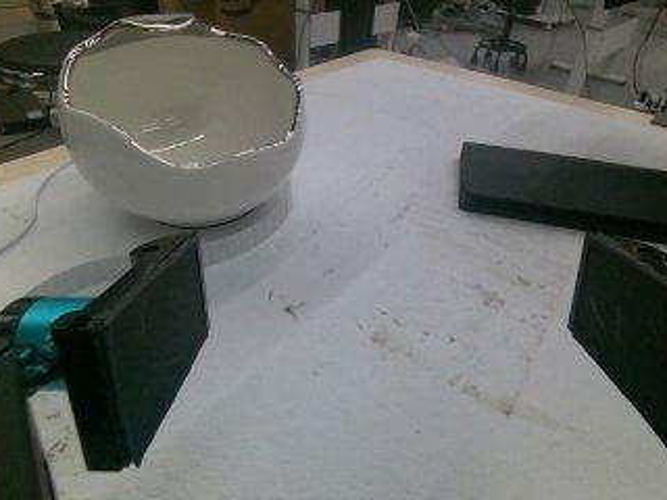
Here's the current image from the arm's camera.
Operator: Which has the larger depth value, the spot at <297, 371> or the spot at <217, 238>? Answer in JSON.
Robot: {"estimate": "spot at <217, 238>"}
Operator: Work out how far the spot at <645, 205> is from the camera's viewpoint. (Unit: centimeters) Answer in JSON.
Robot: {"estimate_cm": 32.6}
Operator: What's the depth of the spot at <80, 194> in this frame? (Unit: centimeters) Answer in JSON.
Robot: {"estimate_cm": 30.9}
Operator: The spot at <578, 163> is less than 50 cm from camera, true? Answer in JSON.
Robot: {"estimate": true}
